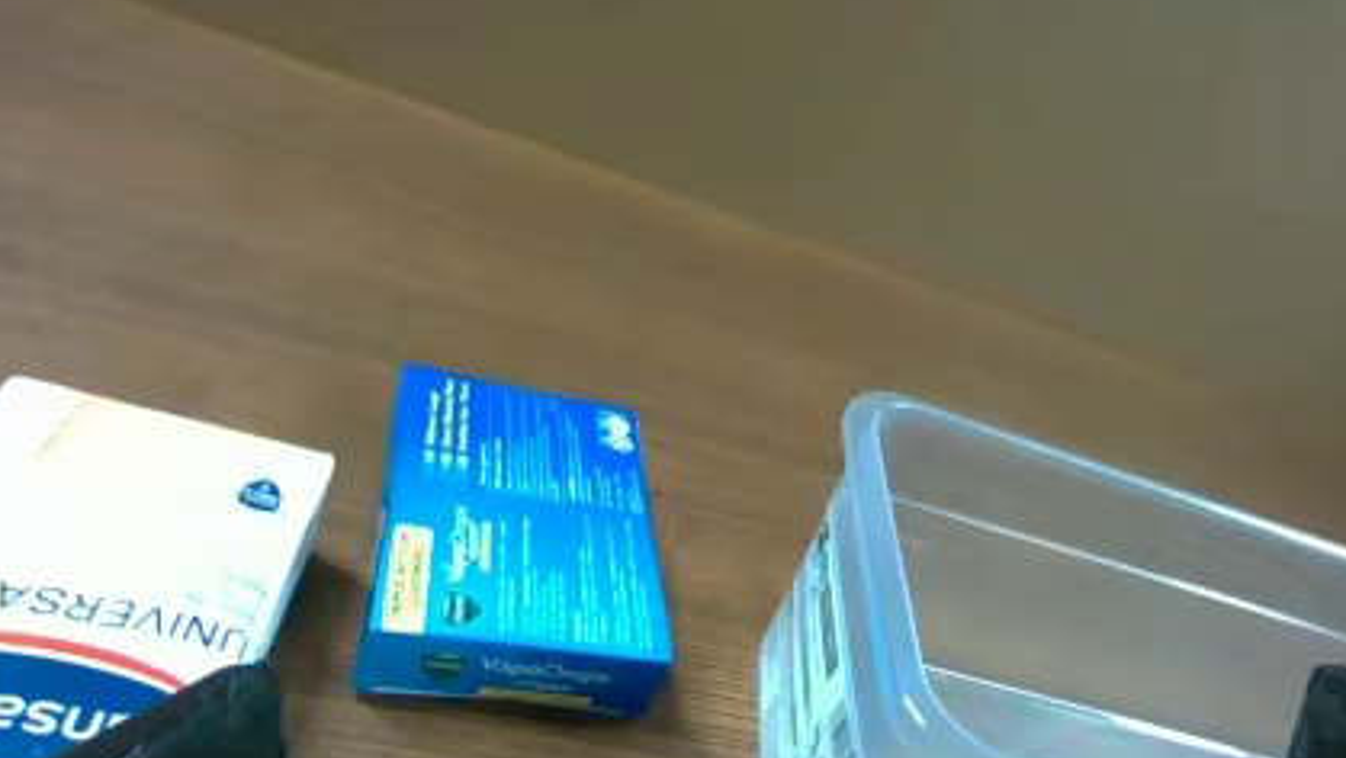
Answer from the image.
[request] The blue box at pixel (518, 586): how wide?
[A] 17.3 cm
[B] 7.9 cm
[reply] B
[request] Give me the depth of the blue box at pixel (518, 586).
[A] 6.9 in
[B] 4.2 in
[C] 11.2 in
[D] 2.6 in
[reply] C
